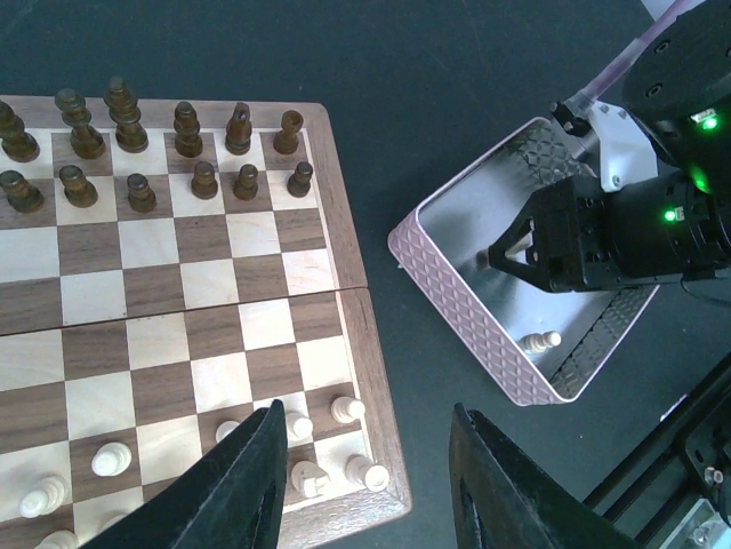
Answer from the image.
What's the distance from my viewpoint to pixel column 504, row 443 (cm)? Just the number. -> 7.3
Please report the distance between the lens and pixel column 411, row 495. Report lengths in cm. Just the number. -> 27.4
Give an estimate of the distance between pixel column 504, row 443 and pixel column 593, row 76. Report lengths in cm. Just the number. -> 53.6
Depth of pixel column 138, row 503 from the viewer (cm)? Just the number. -> 22.5
What's the distance to pixel column 593, row 76 from the camera position (cm)? Just the number. -> 48.9
Can you tell me which is farther away, pixel column 308, row 464 or pixel column 440, row 30? -> pixel column 440, row 30
Distance of pixel column 250, row 84 from the lens (cm)? Just the number. -> 34.4
For the log: distance between pixel column 250, row 84 and pixel column 440, row 30 (cm)? Just the number. -> 20.4
